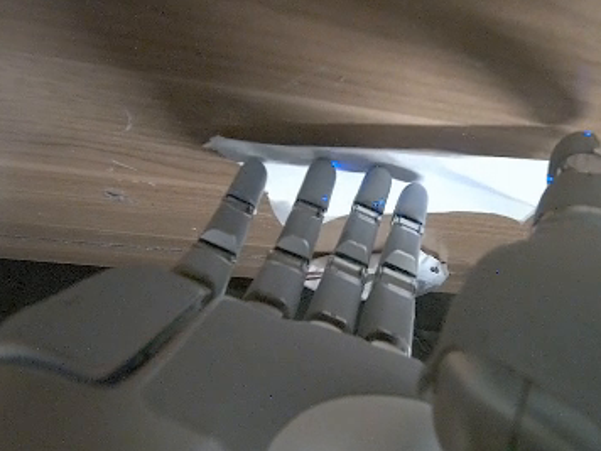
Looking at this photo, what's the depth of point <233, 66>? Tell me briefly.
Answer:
It's about 126 mm away.
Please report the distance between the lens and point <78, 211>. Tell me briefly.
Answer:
342 mm, roughly.
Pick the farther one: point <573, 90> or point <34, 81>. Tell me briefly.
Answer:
Probably point <34, 81>.
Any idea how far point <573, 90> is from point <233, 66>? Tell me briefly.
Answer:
I'd say 110 mm.
